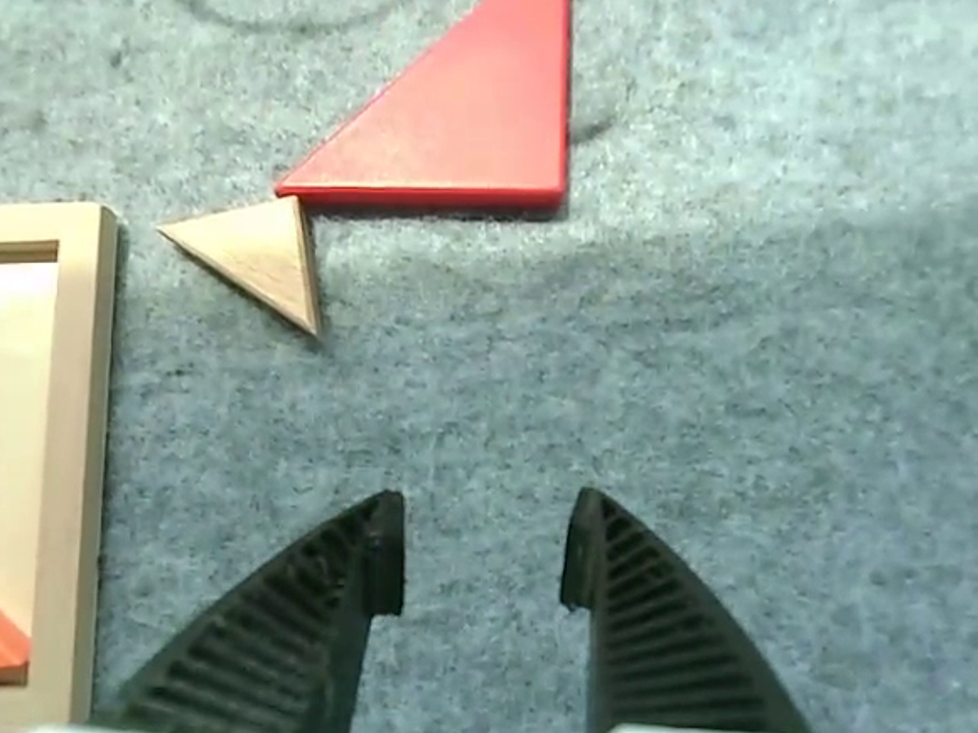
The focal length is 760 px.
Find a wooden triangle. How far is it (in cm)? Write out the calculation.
Location: (263, 253)
Endpoints: (236, 284), (295, 197)
Apparent size = √((295 - 236)² + (284 - 197)²) = 105 px
Real size ≈ 2.4 cm
Distance = focal length × real size / apparent size = 760 × 2.4 / 105 = 17.4 cm
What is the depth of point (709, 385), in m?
0.173
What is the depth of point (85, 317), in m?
0.178
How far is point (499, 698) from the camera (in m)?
0.164
